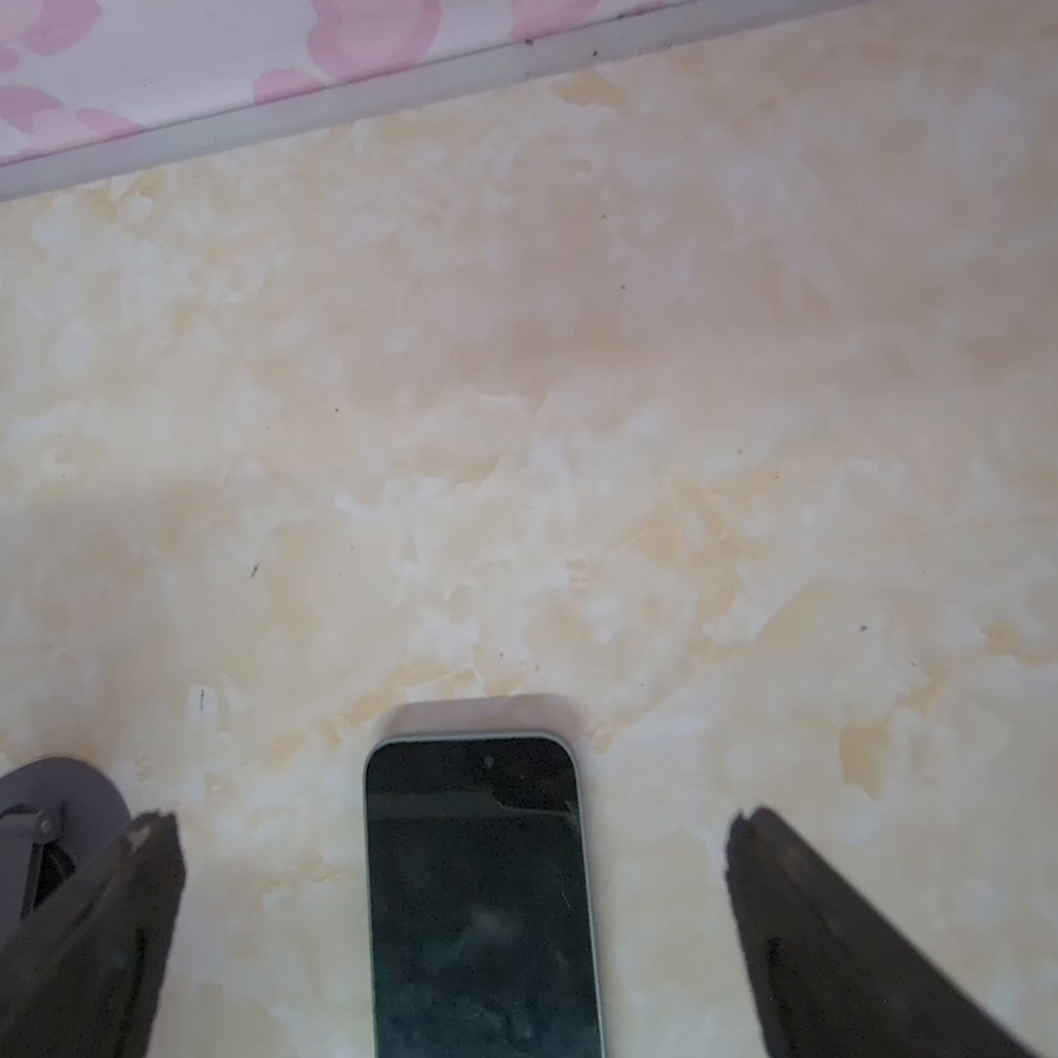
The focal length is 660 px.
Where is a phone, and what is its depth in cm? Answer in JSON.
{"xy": [480, 891], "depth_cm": 20.6}
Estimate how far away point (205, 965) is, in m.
0.228
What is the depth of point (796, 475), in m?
0.219
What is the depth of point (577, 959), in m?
0.198
